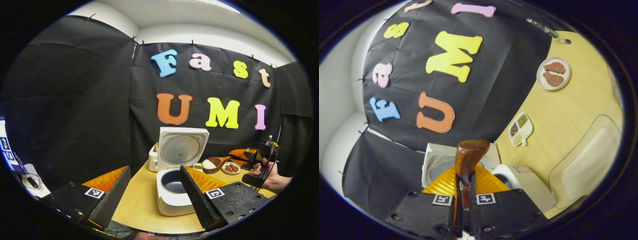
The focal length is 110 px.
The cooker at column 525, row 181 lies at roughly 23.8 centimetres from the camera.
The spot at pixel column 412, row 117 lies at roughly 72.4 centimetres from the camera.
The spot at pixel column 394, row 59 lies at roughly 49.9 centimetres from the camera.
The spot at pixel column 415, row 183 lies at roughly 70.1 centimetres from the camera.
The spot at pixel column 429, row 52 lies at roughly 51.3 centimetres from the camera.
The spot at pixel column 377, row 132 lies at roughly 65.1 centimetres from the camera.
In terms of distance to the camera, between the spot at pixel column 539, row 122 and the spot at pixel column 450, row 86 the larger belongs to the spot at pixel column 450, row 86.
